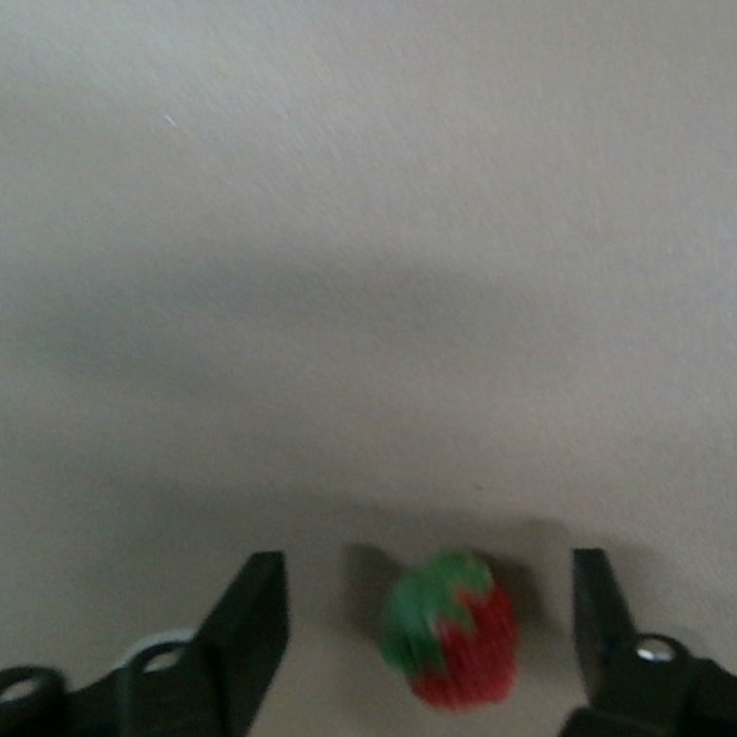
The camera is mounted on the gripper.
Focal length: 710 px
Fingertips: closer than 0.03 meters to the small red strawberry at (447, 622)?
Yes.
